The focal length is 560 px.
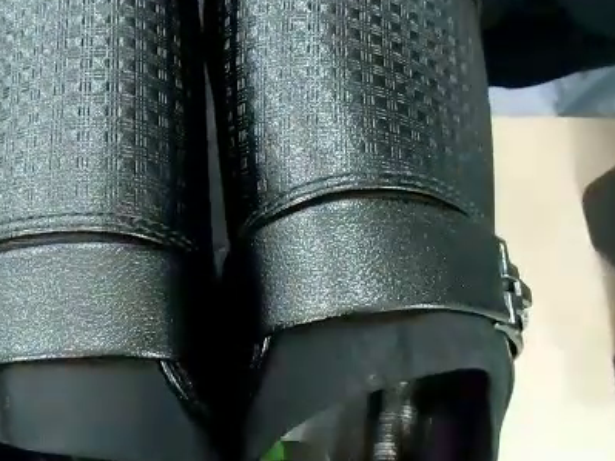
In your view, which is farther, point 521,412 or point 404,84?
point 521,412

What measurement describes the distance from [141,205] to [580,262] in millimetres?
357

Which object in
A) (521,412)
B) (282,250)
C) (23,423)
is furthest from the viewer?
(521,412)

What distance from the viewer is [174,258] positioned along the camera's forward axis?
0.369 feet

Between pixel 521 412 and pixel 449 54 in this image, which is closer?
pixel 449 54

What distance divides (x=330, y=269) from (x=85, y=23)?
75 mm

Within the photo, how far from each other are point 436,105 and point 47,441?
0.352 feet

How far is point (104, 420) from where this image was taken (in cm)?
9.2

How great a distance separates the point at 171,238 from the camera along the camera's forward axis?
0.114 meters

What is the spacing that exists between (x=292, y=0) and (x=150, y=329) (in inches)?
3.13

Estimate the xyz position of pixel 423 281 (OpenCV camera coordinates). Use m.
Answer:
(0.023, 0.010, 0.107)

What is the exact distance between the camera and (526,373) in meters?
0.350

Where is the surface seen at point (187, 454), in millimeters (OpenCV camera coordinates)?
(-22, 43, 99)

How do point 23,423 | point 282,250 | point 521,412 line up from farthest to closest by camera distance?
point 521,412, point 282,250, point 23,423

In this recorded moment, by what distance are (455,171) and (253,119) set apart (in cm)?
4.7

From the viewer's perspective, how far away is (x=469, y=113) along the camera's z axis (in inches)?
5.08

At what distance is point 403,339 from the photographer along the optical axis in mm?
103

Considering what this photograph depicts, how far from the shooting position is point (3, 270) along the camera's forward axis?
97mm

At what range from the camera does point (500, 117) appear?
40.0 cm

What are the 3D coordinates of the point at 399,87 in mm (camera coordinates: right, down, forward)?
(21, -32, 121)

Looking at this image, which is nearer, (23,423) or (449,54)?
(23,423)

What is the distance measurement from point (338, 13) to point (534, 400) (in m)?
0.314

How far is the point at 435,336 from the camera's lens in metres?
0.105
